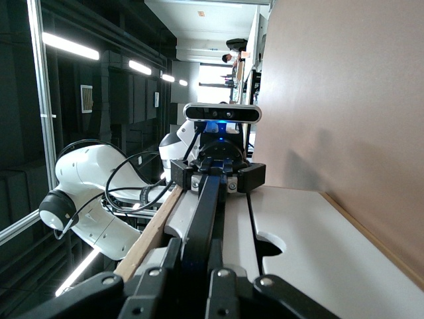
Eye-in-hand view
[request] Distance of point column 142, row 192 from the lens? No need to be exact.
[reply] 23 in
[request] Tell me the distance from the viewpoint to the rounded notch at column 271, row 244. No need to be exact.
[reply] 9 in
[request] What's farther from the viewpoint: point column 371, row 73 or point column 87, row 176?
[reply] point column 87, row 176
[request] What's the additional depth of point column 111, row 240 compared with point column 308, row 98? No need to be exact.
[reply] 11 in
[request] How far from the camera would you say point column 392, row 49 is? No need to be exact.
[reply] 9 in
